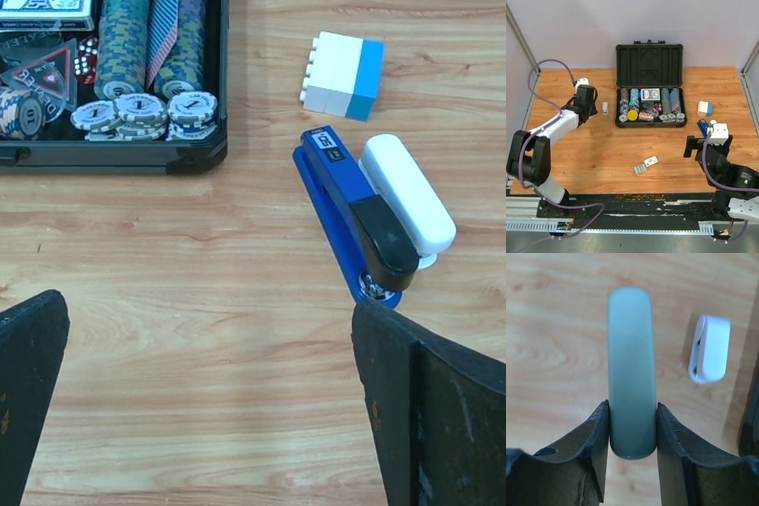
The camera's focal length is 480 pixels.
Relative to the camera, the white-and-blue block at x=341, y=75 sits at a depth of 410 millimetres.
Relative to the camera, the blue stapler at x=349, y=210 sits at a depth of 341 millimetres.
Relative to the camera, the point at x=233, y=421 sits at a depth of 327 millimetres.
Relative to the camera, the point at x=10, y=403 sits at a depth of 108 millimetres.
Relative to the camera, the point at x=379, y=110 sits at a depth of 436 millimetres.
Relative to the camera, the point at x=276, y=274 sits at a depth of 370 millimetres.
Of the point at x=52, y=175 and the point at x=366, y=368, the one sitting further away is the point at x=52, y=175.
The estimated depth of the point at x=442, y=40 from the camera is 474 millimetres.
